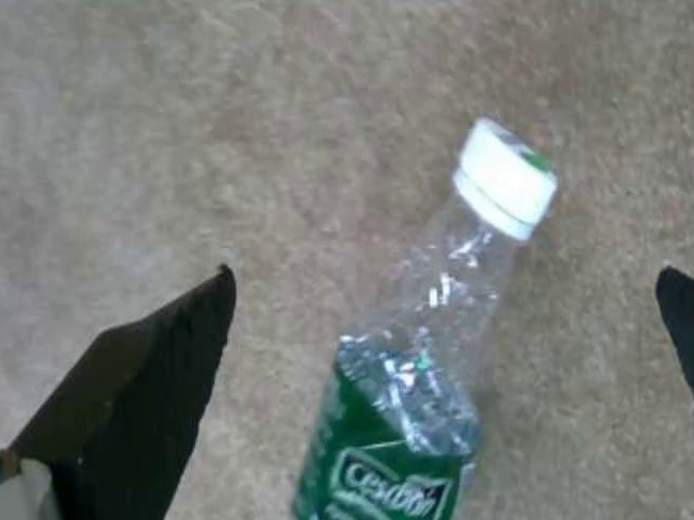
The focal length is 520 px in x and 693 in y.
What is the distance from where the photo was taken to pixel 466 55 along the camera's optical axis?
0.203m

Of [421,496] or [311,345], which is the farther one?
[311,345]

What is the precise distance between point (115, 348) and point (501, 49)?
15.9 centimetres

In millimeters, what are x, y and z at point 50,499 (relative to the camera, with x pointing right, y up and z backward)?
(-40, -24, -74)

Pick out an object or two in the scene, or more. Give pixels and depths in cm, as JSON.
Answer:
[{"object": "crushed plastic bottle", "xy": [396, 420], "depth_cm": 18.7}, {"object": "floor", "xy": [162, 66], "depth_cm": 28.2}]

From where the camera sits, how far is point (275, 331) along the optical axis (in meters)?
0.275

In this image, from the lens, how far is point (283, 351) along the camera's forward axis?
275mm

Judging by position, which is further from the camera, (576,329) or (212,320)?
(576,329)

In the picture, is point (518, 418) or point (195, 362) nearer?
point (195, 362)

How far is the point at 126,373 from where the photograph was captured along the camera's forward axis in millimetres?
90

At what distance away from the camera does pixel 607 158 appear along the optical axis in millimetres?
182

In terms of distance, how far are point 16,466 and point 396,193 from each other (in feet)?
0.564

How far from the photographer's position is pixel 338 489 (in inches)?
7.69

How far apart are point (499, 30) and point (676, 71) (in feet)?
0.209

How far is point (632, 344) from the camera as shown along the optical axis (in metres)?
0.187

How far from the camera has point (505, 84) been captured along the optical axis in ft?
0.645

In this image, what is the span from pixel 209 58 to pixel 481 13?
13.7 centimetres

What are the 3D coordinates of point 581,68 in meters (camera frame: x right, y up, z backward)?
(0.086, 0.053, -0.182)
